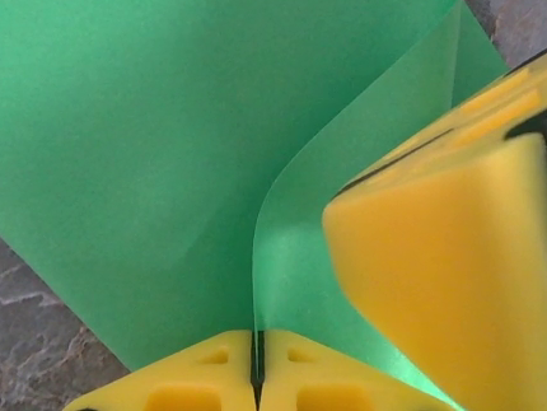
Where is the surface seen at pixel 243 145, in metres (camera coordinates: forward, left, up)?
(0.090, 0.005, 0.011)

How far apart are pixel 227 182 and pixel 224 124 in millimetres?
10

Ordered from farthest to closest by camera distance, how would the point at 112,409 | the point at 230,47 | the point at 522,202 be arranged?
the point at 230,47, the point at 112,409, the point at 522,202

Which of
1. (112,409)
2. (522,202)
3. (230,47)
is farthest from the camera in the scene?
(230,47)

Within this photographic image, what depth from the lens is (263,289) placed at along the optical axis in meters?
0.093

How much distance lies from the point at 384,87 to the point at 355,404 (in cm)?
5.7

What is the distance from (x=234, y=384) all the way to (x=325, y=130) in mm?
48

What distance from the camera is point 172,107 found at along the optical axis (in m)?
0.085

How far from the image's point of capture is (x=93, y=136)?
0.081 metres

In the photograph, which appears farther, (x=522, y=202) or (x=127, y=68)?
(x=127, y=68)

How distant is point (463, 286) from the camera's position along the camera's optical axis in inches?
2.02

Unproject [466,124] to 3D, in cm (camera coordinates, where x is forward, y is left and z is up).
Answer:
(6.3, -2.4, 1.0)

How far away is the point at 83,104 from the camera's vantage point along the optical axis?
0.080 m

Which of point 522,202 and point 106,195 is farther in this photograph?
point 106,195

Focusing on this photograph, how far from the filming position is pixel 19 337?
3.24 inches

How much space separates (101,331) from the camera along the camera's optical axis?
87mm

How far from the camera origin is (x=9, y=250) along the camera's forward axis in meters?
0.079

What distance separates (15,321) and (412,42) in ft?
0.290

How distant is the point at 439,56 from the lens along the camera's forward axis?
99mm

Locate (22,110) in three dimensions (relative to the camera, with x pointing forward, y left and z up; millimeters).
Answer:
(77, 40, 15)

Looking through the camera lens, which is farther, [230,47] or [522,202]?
[230,47]
